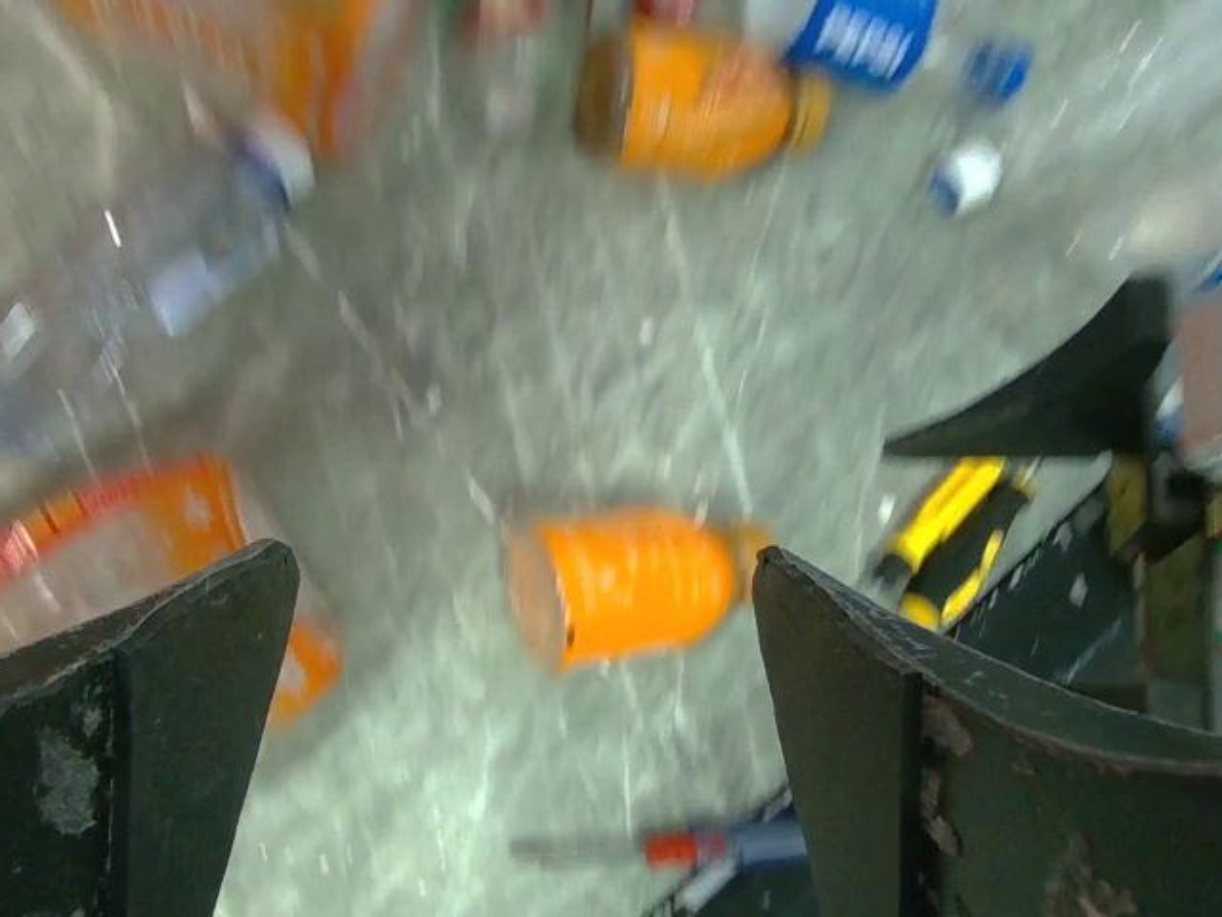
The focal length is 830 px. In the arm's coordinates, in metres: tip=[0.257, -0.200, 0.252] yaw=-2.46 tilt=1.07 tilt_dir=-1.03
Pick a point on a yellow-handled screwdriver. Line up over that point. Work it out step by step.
Yellow-handled screwdriver: at (948, 581)
Where the gripper would land: (412, 582)
Error right in the image ≈ 0.263 m
Error up in the image ≈ 0.004 m
Image right, in the arm's axes = (cos(yaw), sin(yaw)) = (cos(-2.46), sin(-2.46)) = (-0.777, -0.630)
Image up, in the arm's axes = (-sin(yaw), cos(yaw)) = (0.630, -0.777)
Move = error right × image right + error up × image up = 0.263 × (-0.777, -0.630) + 0.004 × (0.630, -0.777) = (-0.202, -0.169) m
New position = tip + move = (0.257, -0.200) + (-0.202, -0.169) = (0.055, -0.369) m
Length of the move = √((-0.202)² + (-0.169)²) = 0.263 m
Lined up to begin with (within 0.02 m)? 0.263 ≥ 0.02, so no
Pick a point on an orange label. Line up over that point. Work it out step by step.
Orange label: at (711, 100)
Where the gripper would land: (412, 582)
Error right in the image ≈ 0.117 m
Error up in the image ≈ 0.214 m
Image right, in the arm's axes = (cos(yaw), sin(yaw)) = (cos(-2.46), sin(-2.46)) = (-0.777, -0.630)
Image up, in the arm's axes = (-sin(yaw), cos(yaw)) = (0.630, -0.777)
Move = error right × image right + error up × image up = 0.117 × (-0.777, -0.630) + 0.214 × (0.630, -0.777) = (0.044, -0.240) m
New position = tip + move = (0.257, -0.200) + (0.044, -0.240) = (0.301, -0.440) m
Length of the move = √(0.044² + (-0.240)²) = 0.244 m
Lined up to begin with (within 0.02 m)? 0.244 ≥ 0.02, so no
